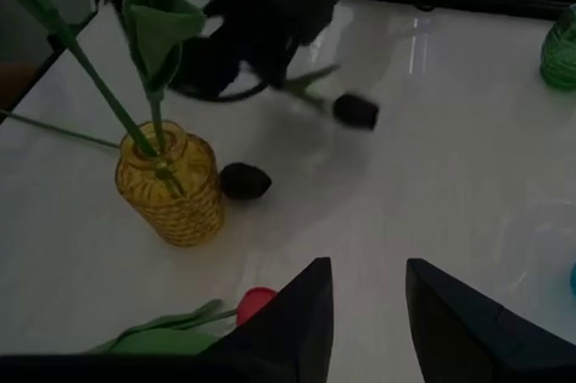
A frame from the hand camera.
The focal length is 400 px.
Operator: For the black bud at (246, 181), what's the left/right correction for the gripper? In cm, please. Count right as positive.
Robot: -8.6
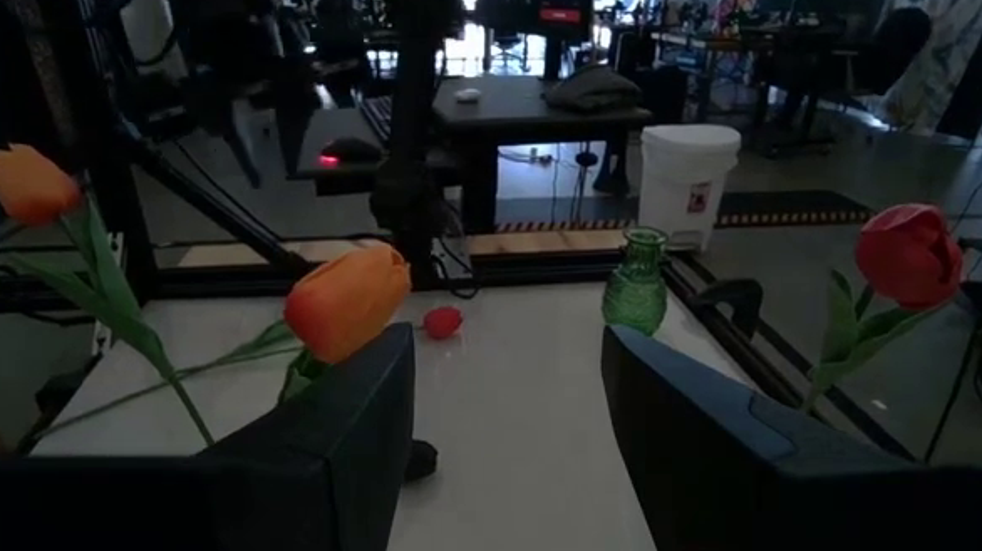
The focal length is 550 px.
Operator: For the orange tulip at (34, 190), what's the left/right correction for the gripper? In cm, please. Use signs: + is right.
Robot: -23.5
